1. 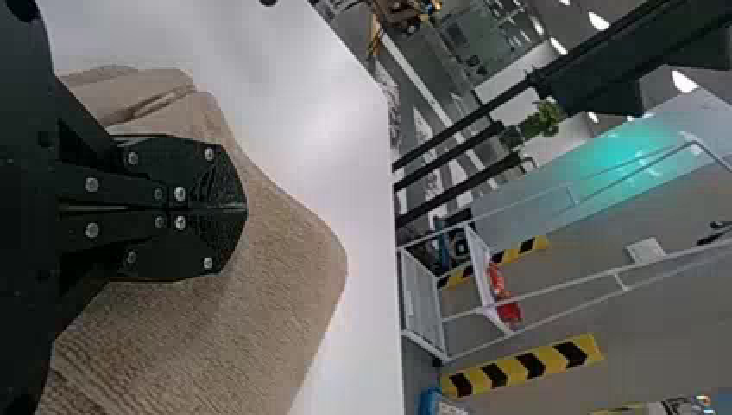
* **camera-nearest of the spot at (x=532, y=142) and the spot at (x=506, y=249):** spot at (x=506, y=249)
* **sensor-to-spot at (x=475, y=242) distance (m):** 2.06
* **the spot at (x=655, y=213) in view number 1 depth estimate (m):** 1.81
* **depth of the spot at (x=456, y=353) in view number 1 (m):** 2.01
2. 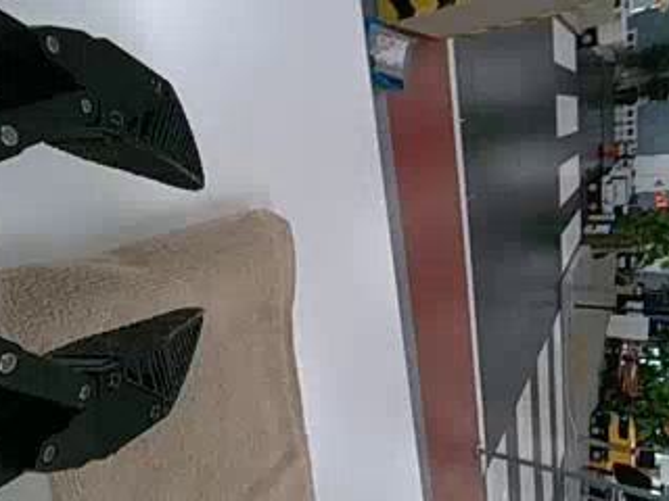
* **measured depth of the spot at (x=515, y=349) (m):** 4.24
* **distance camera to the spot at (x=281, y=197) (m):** 0.37
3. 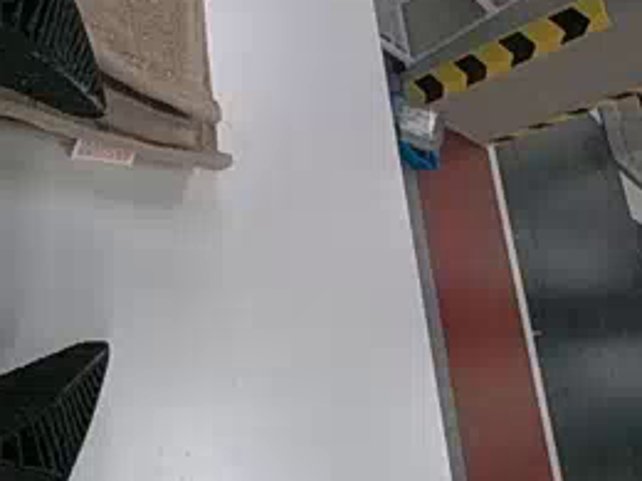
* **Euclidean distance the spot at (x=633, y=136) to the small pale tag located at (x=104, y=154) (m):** 7.10
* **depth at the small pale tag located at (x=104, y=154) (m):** 0.23
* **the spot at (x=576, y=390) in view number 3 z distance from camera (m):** 3.19
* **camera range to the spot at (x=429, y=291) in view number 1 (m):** 2.25
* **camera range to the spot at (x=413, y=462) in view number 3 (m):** 0.35
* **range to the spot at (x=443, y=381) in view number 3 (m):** 2.05
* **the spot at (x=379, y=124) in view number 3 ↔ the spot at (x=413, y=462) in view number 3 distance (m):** 0.25
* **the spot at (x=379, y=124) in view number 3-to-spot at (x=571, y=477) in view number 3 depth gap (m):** 2.37
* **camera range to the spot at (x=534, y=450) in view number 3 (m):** 2.53
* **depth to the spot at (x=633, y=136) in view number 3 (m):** 6.18
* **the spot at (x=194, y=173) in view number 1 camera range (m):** 0.18
